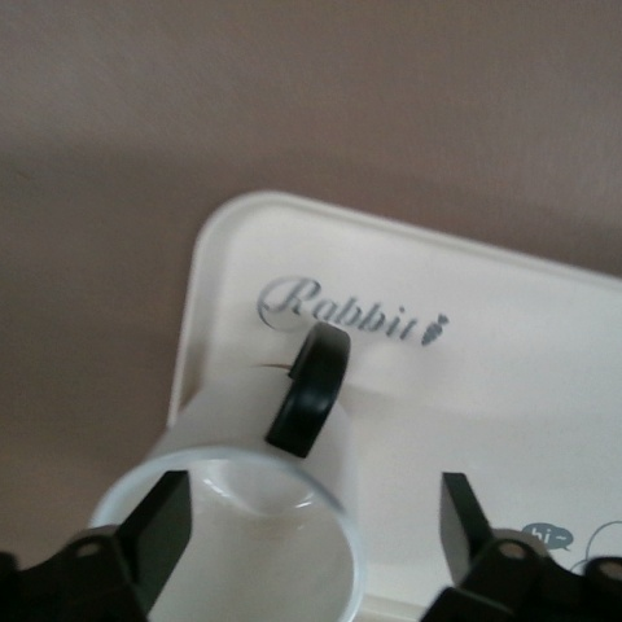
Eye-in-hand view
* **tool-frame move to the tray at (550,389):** 11 centimeters right, 2 centimeters up and 8 centimeters forward.
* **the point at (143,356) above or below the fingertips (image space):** Above.
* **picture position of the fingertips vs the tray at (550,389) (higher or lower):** Lower.
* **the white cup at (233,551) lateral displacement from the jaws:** 4 centimeters left.
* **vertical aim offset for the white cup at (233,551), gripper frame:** 5 centimeters down.
